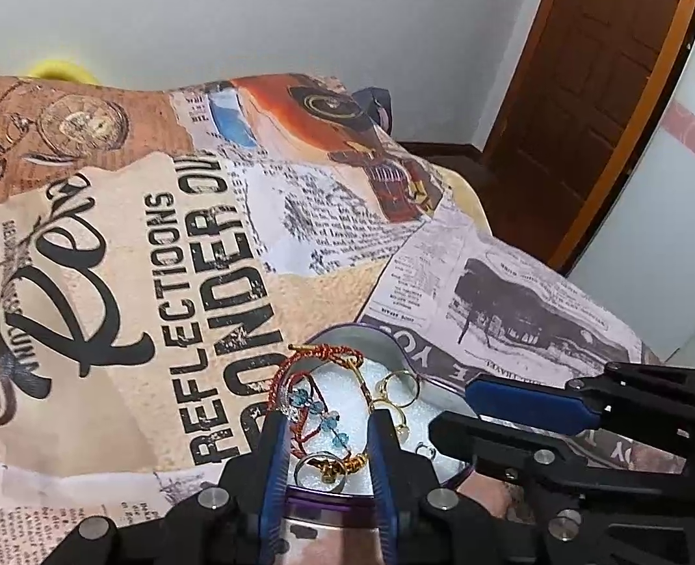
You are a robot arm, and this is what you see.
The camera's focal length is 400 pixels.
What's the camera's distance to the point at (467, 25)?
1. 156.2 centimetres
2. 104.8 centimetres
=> 1
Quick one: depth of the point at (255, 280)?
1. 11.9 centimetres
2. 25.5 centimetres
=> 2
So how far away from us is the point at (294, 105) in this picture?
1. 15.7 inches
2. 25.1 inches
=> 2
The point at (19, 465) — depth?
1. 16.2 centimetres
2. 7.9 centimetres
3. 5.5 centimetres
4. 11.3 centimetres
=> 4
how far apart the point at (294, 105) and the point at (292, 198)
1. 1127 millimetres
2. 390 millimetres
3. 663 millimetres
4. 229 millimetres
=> 2
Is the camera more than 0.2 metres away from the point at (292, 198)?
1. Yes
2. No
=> 1
